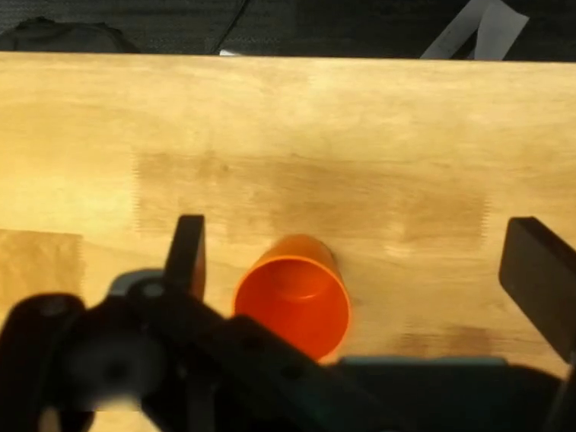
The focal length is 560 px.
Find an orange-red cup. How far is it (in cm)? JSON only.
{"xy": [300, 298], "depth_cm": 43.7}
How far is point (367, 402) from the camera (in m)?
0.076
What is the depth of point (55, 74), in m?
0.447
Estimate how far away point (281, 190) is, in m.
0.434
